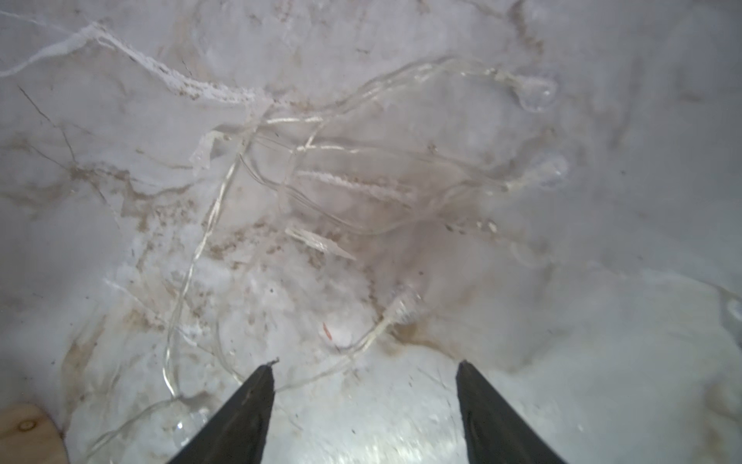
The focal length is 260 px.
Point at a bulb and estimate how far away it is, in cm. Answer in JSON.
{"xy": [534, 86], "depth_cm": 12.2}
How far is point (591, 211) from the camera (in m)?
0.12
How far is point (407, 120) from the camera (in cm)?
13.6
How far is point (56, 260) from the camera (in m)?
0.19
